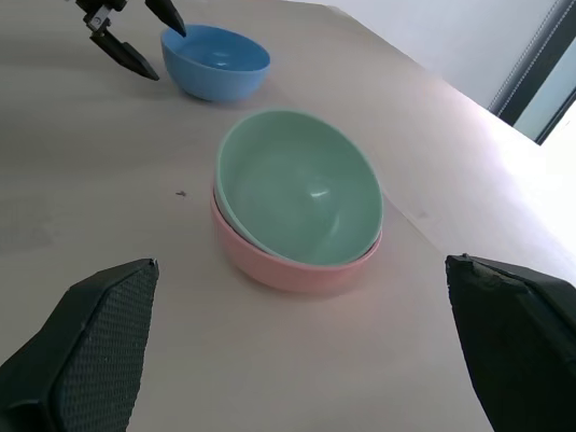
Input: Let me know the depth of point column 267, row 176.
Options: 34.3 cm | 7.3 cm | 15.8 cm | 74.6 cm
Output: 34.3 cm
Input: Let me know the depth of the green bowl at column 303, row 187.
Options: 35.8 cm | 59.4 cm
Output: 35.8 cm
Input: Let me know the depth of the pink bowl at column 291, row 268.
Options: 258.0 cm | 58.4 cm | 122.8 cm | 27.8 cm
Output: 27.8 cm
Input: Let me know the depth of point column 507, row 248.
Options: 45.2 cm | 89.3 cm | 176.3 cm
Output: 45.2 cm
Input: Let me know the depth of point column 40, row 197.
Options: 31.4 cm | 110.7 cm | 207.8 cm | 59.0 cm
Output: 31.4 cm
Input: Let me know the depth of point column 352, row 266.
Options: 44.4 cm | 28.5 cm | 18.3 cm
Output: 28.5 cm
